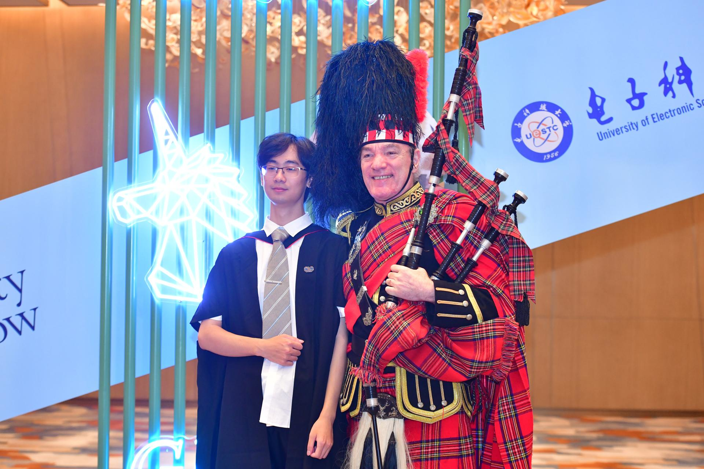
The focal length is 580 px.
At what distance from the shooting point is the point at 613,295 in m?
4.80

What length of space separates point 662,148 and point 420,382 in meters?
2.25

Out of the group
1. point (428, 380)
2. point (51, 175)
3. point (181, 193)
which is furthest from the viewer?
point (51, 175)

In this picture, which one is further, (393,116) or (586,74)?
(586,74)

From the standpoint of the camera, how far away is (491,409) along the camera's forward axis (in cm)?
174

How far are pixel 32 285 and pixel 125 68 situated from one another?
1855 mm

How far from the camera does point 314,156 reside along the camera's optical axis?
2064 millimetres

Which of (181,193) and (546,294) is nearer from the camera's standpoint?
(181,193)

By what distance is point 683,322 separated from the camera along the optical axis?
4.79 meters

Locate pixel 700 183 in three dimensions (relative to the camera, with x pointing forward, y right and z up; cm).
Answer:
(330, 199, 29)

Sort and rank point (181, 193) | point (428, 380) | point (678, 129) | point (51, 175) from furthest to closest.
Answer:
point (51, 175) > point (678, 129) > point (181, 193) > point (428, 380)

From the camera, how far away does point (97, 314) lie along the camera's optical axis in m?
3.79

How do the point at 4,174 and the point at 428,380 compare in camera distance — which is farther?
the point at 4,174

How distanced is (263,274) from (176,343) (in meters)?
0.90

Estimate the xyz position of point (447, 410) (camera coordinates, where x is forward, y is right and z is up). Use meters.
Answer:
(1.65, 0.27, -0.50)

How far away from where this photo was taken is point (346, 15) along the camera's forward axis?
12.3 feet

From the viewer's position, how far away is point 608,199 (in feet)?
10.7

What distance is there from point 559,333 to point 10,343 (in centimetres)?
410

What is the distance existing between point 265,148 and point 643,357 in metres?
4.04

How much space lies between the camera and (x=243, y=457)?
1875 mm

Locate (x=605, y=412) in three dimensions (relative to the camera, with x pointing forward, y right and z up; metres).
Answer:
(4.73, 2.08, -1.46)

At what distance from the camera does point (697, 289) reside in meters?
4.80

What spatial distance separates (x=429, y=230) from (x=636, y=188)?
2.20m
